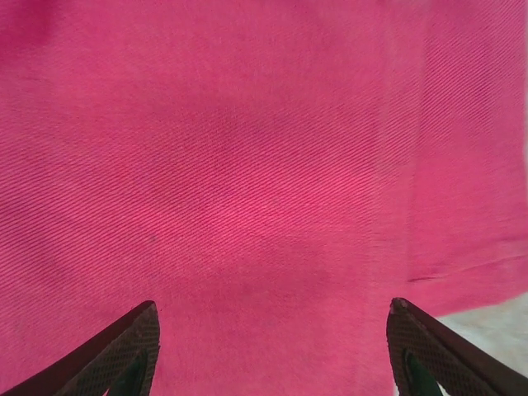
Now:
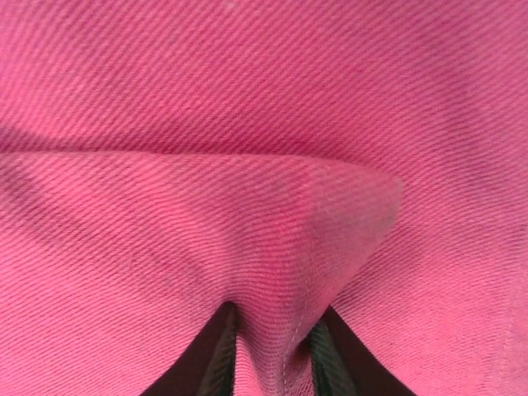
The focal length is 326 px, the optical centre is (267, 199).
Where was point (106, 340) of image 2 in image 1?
out of view
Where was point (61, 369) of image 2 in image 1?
out of view
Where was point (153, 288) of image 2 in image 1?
out of view
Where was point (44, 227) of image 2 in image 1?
out of view
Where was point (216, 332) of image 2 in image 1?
on the gripper
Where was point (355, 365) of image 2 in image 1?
on the gripper
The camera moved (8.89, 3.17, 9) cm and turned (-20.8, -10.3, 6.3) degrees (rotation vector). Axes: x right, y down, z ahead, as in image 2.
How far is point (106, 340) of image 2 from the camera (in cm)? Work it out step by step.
Same point in image 1: out of view, so can't triangulate
Estimated depth ≈ 9.3 cm
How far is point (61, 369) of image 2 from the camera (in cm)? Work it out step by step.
Same point in image 1: out of view, so can't triangulate
Estimated depth ≈ 9.6 cm
